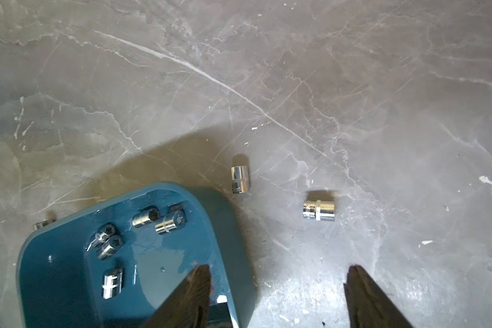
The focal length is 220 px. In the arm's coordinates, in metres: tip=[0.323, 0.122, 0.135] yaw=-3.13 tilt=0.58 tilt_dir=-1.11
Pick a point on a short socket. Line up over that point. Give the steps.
Short socket: at (318, 210)
Spot straight below the gripper: (306, 215)
Offset right in the picture ≈ 0.011 m
Offset up in the picture ≈ 0.005 m
Picture right, in the arm's axes = (cos(yaw), sin(yaw)) = (cos(-3.13), sin(-3.13)) = (-1.000, -0.012)
Picture up, in the arm's axes = (-sin(yaw), cos(yaw)) = (0.012, -1.000)
Move = offset right × picture right + offset up × picture up = 0.011 × (-1.000, -0.012) + 0.005 × (0.012, -1.000) = (-0.011, -0.005) m
New position = tip + move = (0.323, 0.122) + (-0.011, -0.005) = (0.312, 0.117) m
Length of the move = √((-0.011)² + (-0.005)²) = 0.012 m
Lined up already (within 0.02 m)? 0.012 < 0.02, so yes
